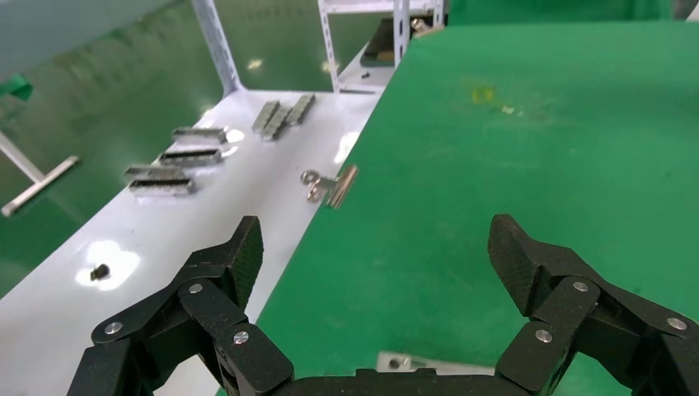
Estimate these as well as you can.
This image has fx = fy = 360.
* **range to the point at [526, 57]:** 24 in
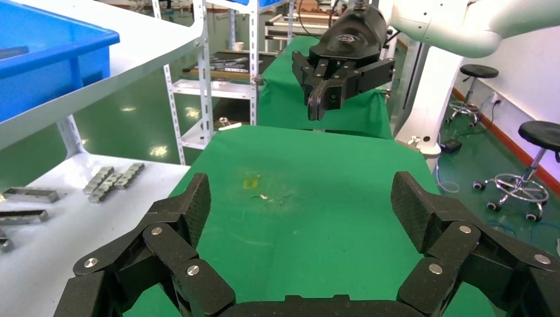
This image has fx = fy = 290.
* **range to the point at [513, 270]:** 4 in
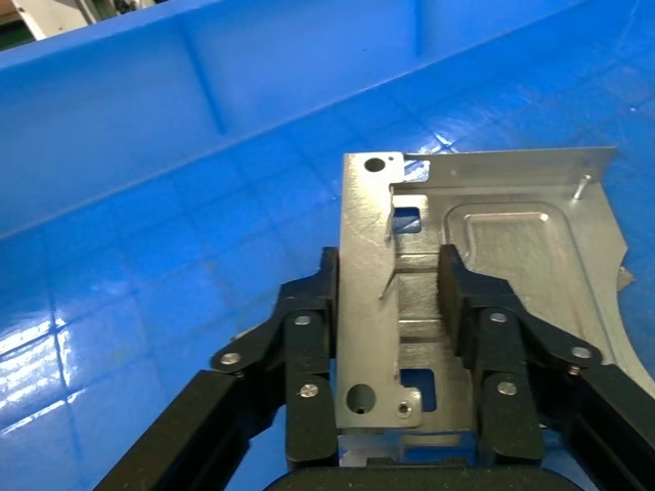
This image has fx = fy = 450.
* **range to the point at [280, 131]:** 13 in
